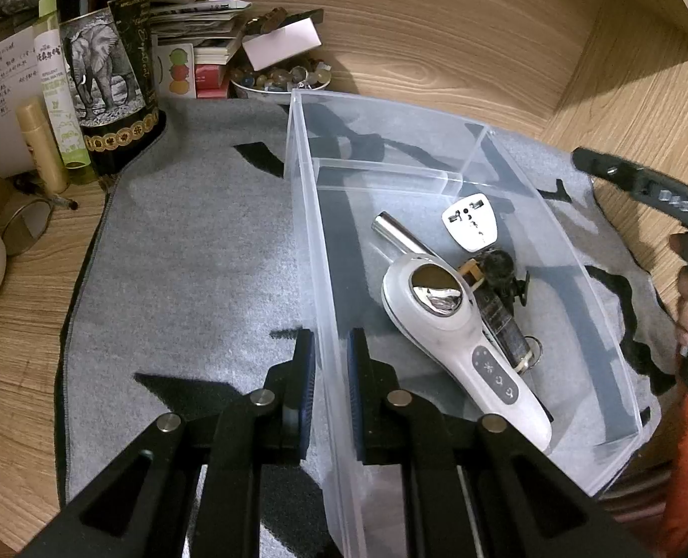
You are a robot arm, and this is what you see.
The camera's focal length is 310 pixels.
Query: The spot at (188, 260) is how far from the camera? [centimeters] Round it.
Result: 17
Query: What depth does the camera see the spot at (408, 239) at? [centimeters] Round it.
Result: 19
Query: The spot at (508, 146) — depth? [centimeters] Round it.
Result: 35
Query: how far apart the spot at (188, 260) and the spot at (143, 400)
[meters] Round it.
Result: 0.09
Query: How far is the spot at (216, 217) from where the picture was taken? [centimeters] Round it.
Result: 19
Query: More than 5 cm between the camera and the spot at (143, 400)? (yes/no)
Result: Yes.
